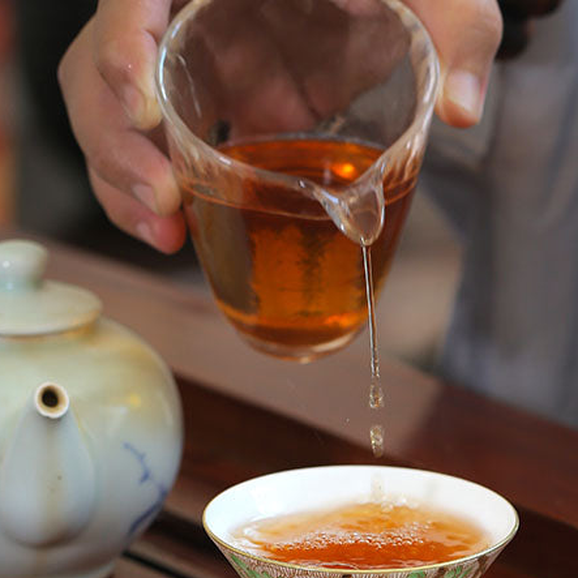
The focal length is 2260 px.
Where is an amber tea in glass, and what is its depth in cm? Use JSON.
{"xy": [292, 248], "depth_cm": 60.0}
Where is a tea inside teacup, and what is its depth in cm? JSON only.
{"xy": [363, 536], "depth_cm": 57.4}
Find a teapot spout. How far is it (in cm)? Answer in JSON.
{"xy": [46, 472], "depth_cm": 60.8}
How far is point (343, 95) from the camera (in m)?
0.65
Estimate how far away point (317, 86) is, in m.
0.66
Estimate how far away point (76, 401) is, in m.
0.62
